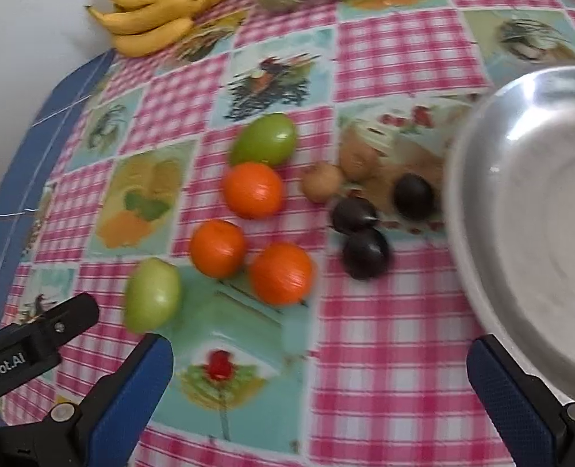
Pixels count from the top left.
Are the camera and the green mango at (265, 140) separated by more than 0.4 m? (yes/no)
no
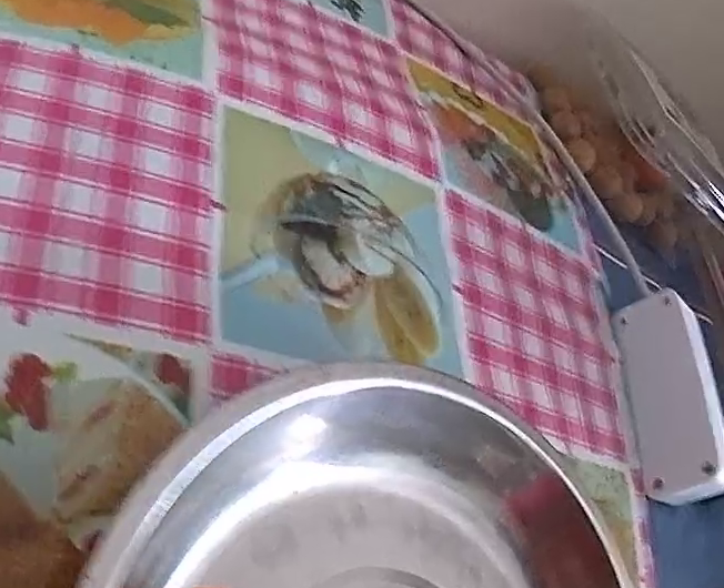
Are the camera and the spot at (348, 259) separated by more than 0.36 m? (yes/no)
no
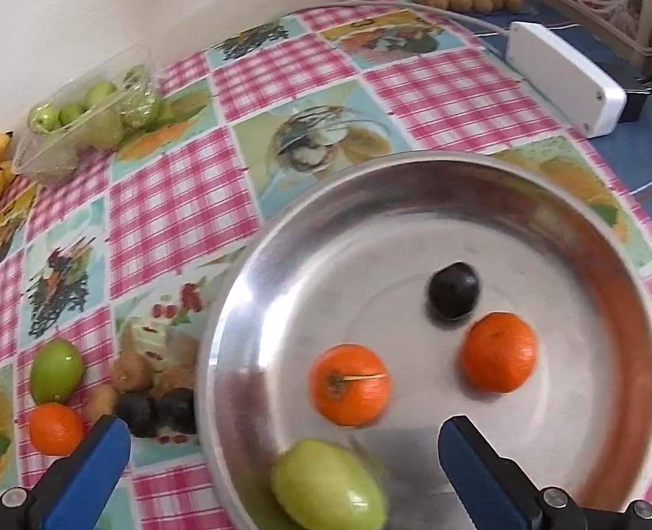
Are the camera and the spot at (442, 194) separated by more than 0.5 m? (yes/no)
no
